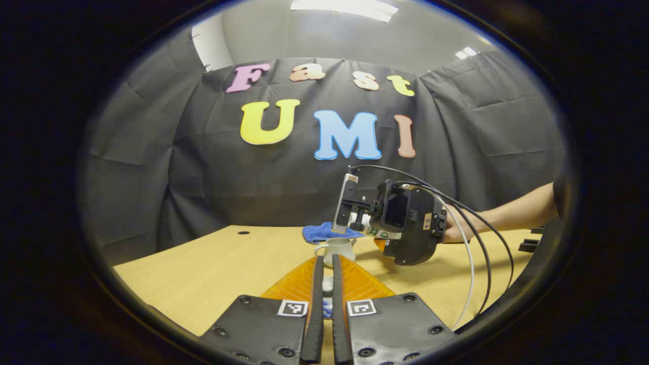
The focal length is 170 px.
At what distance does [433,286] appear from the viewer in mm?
212

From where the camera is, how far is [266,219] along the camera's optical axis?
2.674ft

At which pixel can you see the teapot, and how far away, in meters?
(338, 248), 0.365 meters

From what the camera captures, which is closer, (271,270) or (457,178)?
(271,270)

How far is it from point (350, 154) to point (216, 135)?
772 millimetres

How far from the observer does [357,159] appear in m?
0.849

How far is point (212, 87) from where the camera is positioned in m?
0.714

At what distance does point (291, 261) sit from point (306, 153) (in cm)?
59.3

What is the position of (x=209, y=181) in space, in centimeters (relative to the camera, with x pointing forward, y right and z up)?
(73.4, -66.2, 2.7)

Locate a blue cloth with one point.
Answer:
(327, 232)

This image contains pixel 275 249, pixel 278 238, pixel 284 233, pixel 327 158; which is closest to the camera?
pixel 275 249

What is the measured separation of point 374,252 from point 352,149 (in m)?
0.598

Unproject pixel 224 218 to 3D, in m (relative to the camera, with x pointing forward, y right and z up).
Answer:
(0.781, -0.592, -0.209)

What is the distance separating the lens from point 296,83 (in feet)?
2.725

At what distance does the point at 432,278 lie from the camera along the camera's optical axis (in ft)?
0.794

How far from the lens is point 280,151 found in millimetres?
797

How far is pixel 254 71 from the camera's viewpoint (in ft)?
2.571

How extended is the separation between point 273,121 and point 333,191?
0.541 metres

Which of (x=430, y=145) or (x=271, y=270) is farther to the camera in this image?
(x=430, y=145)
